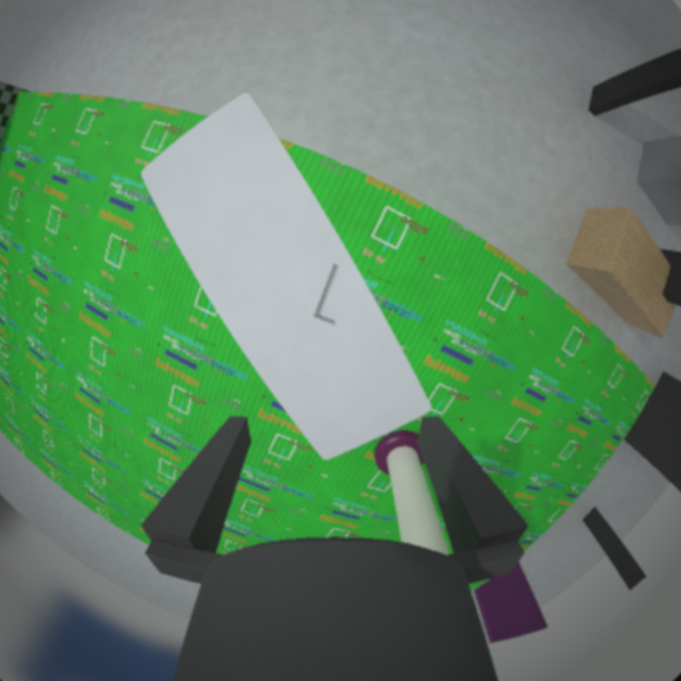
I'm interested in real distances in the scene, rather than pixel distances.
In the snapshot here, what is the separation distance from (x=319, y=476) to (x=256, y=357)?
246mm

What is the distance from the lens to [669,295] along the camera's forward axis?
766 mm

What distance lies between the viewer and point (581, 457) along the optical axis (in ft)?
1.718

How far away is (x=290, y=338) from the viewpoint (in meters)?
0.424

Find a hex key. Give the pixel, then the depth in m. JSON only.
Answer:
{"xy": [323, 296], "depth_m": 0.401}

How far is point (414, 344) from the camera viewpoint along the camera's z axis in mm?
429

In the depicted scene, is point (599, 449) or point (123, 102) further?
point (599, 449)

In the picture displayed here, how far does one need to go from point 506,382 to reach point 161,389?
0.582 meters

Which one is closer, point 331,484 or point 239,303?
point 239,303

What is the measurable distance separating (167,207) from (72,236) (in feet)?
0.734

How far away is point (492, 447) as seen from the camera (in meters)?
0.495

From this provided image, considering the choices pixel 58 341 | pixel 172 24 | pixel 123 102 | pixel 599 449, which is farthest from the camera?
pixel 172 24

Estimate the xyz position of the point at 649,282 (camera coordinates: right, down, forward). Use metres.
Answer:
(1.322, -0.223, 0.795)

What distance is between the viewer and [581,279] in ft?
3.522

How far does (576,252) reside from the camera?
0.991 meters

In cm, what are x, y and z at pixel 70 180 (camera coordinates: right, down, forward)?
(-48.0, -27.6, 33.2)

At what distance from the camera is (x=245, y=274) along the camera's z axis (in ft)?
1.297

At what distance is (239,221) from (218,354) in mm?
196
